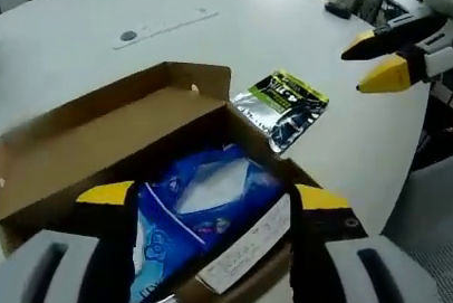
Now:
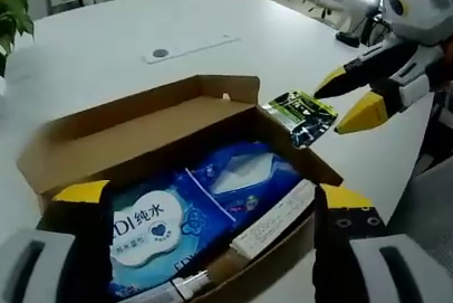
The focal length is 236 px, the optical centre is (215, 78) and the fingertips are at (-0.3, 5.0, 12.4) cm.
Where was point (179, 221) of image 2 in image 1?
[142, 244]
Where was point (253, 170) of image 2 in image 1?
[226, 179]
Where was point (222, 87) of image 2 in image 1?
[190, 77]
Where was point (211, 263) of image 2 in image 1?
[180, 287]
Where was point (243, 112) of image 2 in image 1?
[212, 112]
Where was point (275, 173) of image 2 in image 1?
[249, 189]
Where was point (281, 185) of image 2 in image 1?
[256, 203]
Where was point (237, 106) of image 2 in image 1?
[205, 104]
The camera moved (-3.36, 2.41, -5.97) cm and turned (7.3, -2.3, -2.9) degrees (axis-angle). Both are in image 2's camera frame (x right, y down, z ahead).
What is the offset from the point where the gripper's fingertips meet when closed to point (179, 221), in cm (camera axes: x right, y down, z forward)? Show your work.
Match in image 1: (142, 244)
Lens distortion: too large to triangulate
Depth ≈ 21.8 cm
Right of the camera ≈ -3.8 cm
Down from the camera ≈ 15.3 cm
From the fingertips = (right, down, depth) - fingertips = (-3.8, 15.3, 21.8) - (-0.3, 5.0, 12.4) = (-3.5, 10.3, 9.4) cm
Between the fingers? no
